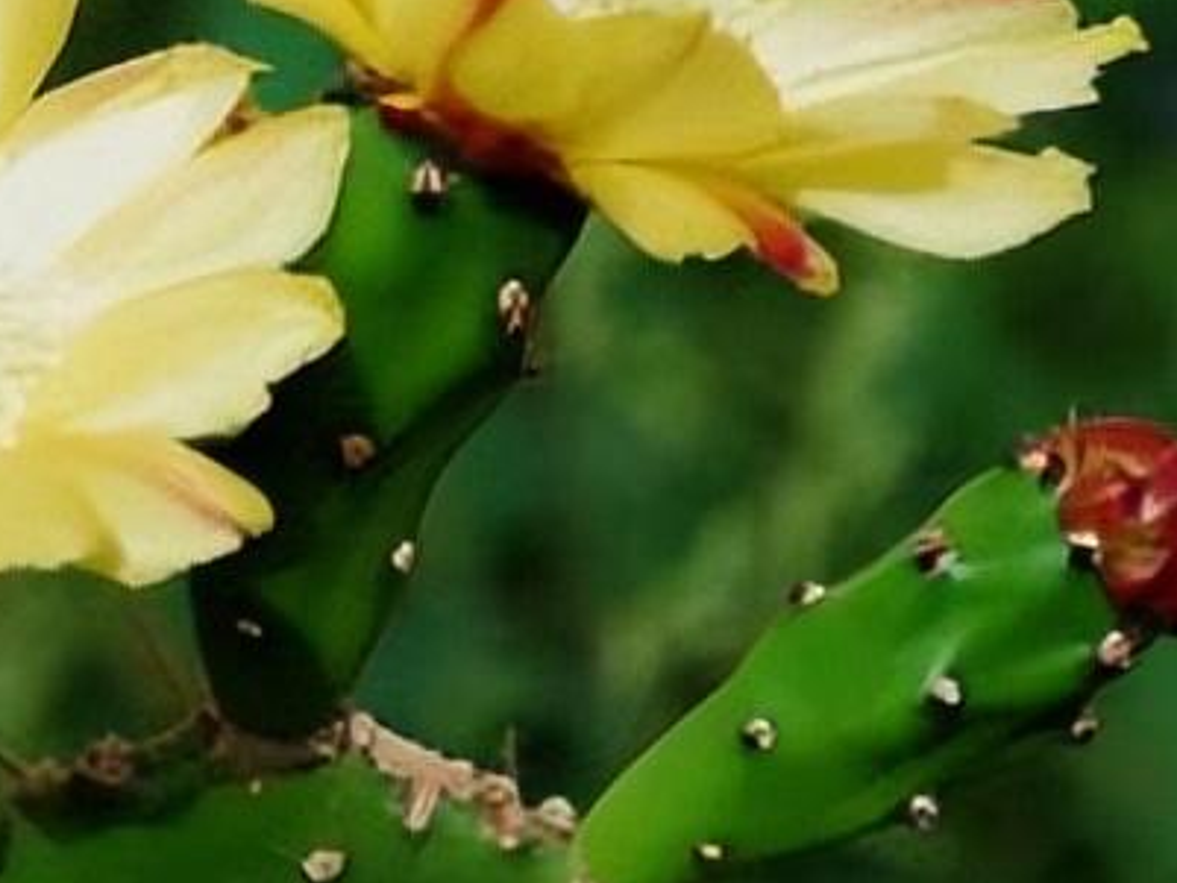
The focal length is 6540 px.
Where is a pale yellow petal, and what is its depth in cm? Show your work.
Pixel: (940, 42)
Edge pixels: (752, 36), (1143, 45)
Apparent size = √((1143 - 752)² + (45 - 36)²) = 391 px
Real size ≈ 2.7 cm
Depth = focal length · real size / apparent size = 6540 · 2.7 / 391 = 45.2 cm
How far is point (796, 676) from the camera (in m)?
0.461
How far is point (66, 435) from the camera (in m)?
0.423
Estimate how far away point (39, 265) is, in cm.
44.6
